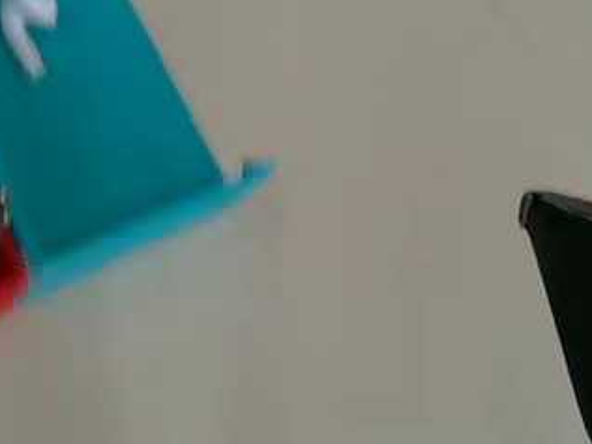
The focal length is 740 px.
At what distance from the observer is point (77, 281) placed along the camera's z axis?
0.719 feet

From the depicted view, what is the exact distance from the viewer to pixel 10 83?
0.732 feet

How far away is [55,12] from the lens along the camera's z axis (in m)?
0.235

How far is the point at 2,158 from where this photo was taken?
216 millimetres

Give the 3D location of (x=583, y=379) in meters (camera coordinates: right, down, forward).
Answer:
(0.034, 0.018, 0.093)

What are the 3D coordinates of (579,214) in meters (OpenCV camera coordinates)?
(0.034, -0.001, 0.093)

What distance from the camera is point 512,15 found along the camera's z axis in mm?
358

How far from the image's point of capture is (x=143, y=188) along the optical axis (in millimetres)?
236

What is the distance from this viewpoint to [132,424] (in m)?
0.217

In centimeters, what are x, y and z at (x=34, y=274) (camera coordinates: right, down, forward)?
(-7.2, 1.4, 20.1)

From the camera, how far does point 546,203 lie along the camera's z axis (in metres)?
0.101

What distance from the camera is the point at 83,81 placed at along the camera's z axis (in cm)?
23.4
